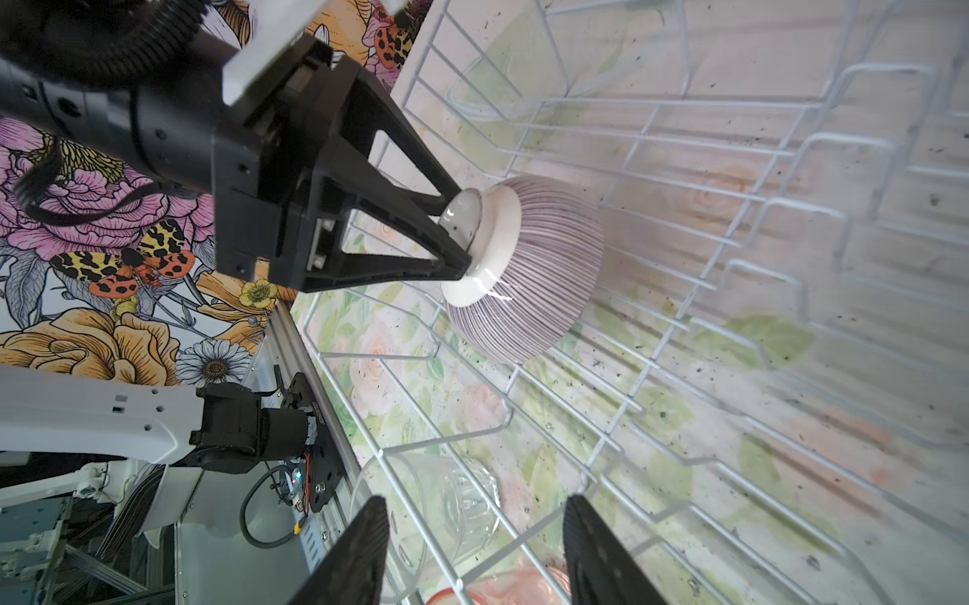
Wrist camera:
Aligning the TCP with the dish rack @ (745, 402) requires a shift to the right.
The alignment correction needed for the ribbed grey-purple bowl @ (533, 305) in the gripper's frame is 3.1 centimeters right and 1.7 centimeters up.
